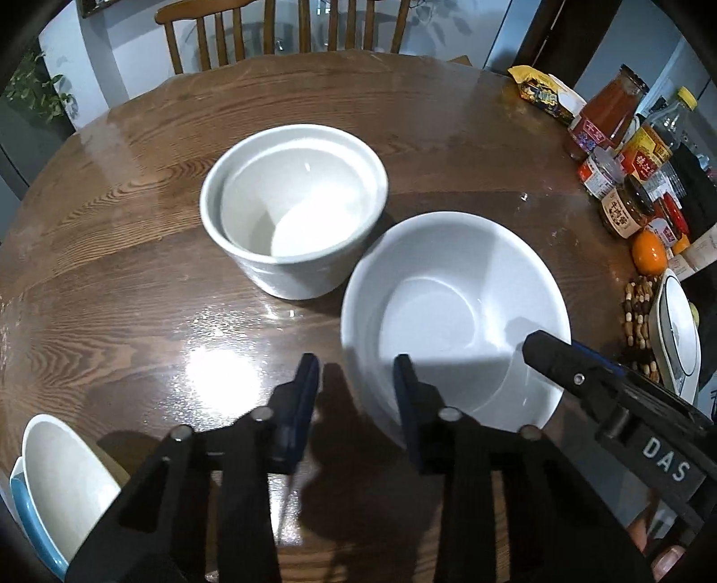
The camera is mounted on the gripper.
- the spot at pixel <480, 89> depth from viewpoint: 30 cm
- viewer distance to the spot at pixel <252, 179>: 12 cm
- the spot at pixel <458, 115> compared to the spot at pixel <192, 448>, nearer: the spot at pixel <192, 448>
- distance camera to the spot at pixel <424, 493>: 12 cm
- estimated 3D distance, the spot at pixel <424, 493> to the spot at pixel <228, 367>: 13 cm
